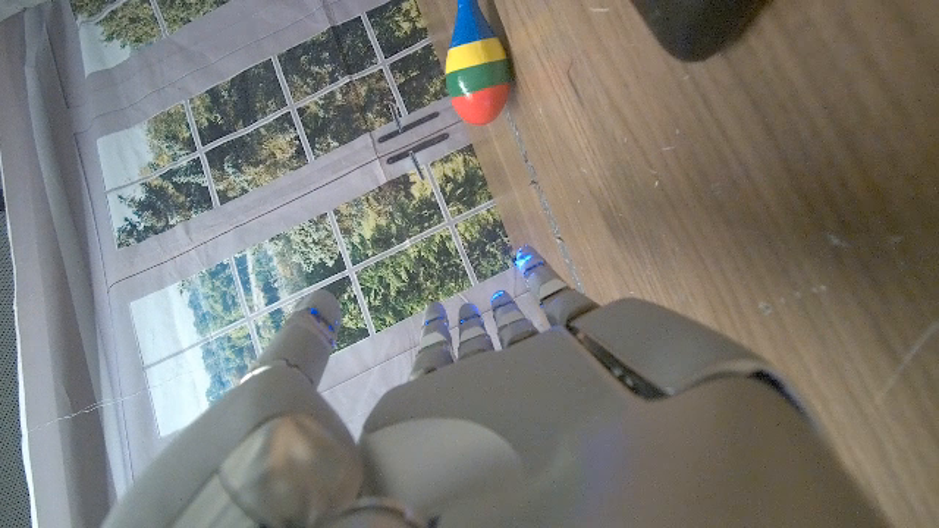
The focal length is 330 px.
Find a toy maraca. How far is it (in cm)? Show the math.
Position in the image: (477, 60)
Edges: (446, 62), (508, 62)
Span in the image = 508 − 446 = 62 px
Actual span ≈ 5.2 cm
Depth = focal length × actual span ÷ span in the image = 330 × 5.2 ÷ 62 = 27.7 cm
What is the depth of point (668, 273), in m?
0.178
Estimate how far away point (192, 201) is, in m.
0.640
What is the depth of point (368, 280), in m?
0.600
